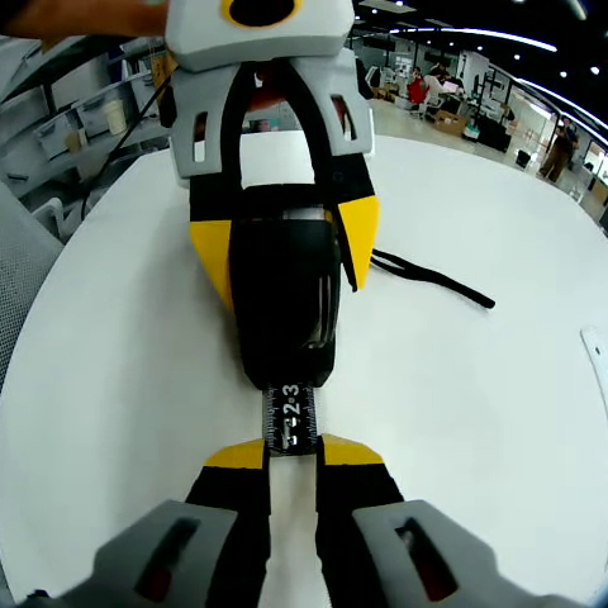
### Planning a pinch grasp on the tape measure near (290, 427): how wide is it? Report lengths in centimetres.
Roughly 2.4 centimetres

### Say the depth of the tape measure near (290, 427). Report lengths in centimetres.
Roughly 11.8 centimetres

